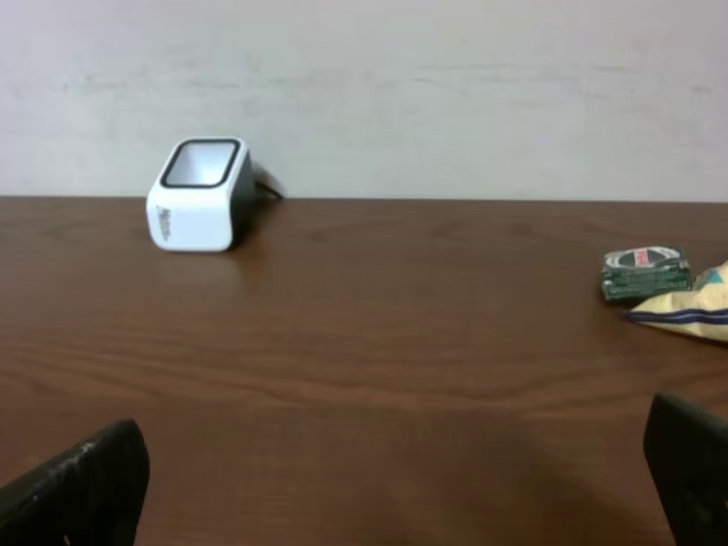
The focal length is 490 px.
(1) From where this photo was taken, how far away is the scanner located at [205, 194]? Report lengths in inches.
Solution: 19.2 inches
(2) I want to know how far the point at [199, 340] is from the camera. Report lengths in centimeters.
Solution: 39.1 centimeters
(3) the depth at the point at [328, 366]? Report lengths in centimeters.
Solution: 35.7 centimeters
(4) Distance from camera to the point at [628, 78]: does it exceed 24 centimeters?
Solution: Yes
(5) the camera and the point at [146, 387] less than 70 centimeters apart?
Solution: Yes
